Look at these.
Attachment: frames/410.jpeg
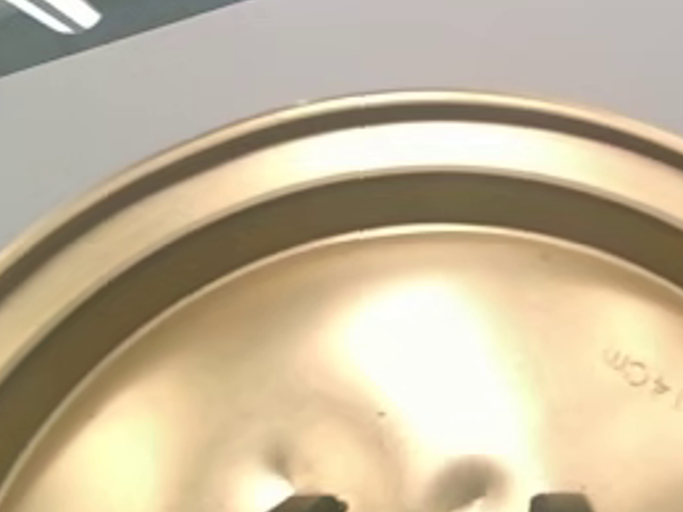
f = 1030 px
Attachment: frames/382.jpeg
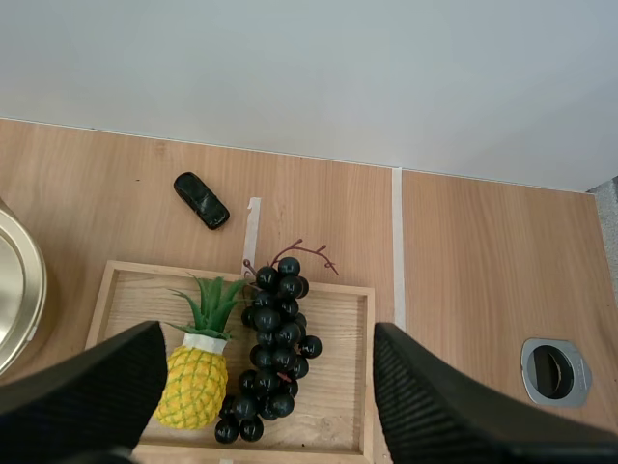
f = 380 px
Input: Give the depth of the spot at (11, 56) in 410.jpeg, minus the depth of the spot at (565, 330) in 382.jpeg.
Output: 371.6 cm.
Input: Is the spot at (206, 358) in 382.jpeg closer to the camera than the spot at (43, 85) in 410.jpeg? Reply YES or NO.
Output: YES.
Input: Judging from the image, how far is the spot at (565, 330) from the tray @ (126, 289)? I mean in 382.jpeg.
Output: Approx. 47.5 cm.
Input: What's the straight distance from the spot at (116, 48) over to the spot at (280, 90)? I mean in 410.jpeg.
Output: Approx. 6.7 cm.
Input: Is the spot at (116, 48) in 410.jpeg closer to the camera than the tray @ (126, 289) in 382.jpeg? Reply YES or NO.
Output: NO.
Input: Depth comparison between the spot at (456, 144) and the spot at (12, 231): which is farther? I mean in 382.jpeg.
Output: The spot at (456, 144).
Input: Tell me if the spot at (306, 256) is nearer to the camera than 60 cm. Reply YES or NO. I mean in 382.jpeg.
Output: YES.
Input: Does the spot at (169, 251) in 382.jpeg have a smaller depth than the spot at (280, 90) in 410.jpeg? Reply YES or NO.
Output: YES.
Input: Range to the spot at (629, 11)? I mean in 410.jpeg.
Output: Approx. 44.9 cm.
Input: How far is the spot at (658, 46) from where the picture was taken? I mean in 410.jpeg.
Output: Approx. 45.0 cm.
